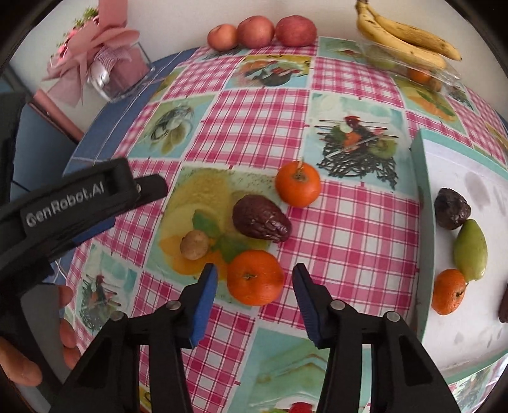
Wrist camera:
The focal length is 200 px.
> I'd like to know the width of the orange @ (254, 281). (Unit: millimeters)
36 mm
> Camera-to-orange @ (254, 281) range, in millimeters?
113 mm
